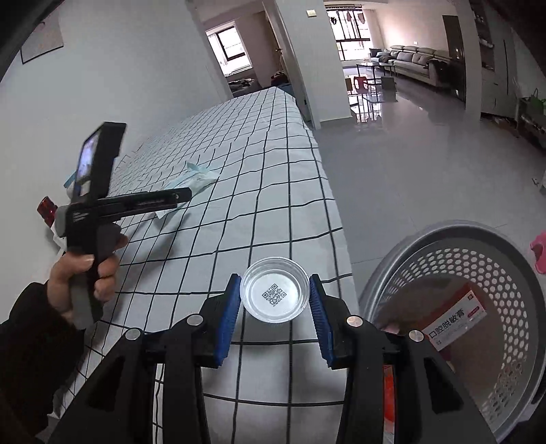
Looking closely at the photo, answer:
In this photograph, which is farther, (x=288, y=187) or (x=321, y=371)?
(x=288, y=187)

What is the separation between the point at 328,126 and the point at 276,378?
91.27 inches

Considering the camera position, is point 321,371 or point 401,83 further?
point 401,83

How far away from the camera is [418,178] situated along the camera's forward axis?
46.01 inches

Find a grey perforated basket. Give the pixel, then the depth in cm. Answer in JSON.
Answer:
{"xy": [427, 236], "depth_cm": 17.0}

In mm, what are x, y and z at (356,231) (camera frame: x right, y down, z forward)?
(439, -11, 1063)

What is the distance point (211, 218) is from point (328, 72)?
2.085 meters

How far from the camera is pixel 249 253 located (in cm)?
19.8

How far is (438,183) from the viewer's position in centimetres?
108.5

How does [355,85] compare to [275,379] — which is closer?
[275,379]

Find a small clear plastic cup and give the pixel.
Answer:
(275,294)

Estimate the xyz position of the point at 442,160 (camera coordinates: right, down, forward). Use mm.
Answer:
(1359, -589, 1210)

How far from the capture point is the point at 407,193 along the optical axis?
111.6cm

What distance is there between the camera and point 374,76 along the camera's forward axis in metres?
2.876

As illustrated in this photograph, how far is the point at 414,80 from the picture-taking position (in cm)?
289.4

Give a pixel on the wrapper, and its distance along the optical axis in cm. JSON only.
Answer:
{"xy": [201, 178], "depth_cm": 29.9}

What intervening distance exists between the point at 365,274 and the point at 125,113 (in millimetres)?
1531

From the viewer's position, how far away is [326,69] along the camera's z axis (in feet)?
4.968

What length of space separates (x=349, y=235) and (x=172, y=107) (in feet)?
5.201

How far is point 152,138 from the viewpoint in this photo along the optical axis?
0.949 metres
